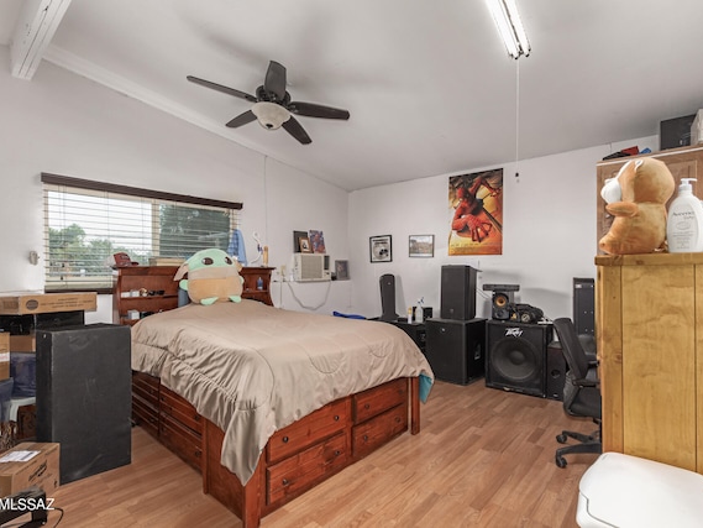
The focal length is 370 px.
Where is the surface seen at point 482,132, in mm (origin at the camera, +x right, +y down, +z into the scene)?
(1258, -1261, 3612)

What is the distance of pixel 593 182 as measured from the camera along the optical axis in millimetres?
3684

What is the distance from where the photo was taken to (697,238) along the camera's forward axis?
0.98 metres

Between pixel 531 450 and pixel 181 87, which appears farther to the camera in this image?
pixel 181 87

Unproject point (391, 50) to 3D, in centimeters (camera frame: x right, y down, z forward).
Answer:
(27, -148, 259)

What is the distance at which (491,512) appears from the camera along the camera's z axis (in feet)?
6.14

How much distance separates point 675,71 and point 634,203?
7.30ft

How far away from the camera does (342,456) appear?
226 centimetres

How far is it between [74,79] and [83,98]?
161 mm

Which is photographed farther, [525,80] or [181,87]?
[181,87]

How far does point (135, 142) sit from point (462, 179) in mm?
3568

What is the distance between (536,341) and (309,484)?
2556 millimetres

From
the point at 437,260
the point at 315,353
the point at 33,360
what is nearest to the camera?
the point at 315,353

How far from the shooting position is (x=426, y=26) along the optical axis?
92.3 inches

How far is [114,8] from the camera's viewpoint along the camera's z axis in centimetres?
259

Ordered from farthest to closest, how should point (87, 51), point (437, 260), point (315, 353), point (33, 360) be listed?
1. point (437, 260)
2. point (87, 51)
3. point (33, 360)
4. point (315, 353)

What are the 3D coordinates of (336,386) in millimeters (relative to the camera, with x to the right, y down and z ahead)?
(-85, 695, 2118)

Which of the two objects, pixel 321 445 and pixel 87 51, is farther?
pixel 87 51

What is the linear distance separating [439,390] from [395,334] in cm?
143

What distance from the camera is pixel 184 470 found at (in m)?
2.25

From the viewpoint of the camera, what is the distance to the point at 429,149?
161 inches

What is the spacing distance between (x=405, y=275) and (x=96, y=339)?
369 centimetres

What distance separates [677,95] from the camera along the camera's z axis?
2730mm
